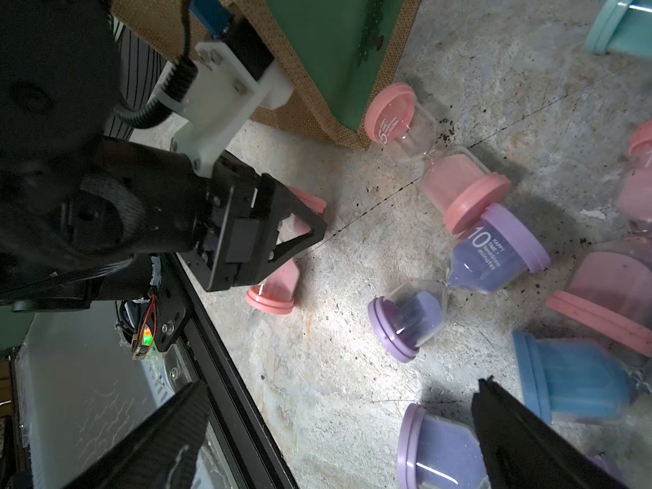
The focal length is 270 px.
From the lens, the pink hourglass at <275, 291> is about 25 cm away.
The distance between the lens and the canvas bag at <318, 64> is 18 cm.
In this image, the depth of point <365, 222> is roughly 24 cm.
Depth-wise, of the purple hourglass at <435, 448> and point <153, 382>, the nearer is the purple hourglass at <435, 448>.
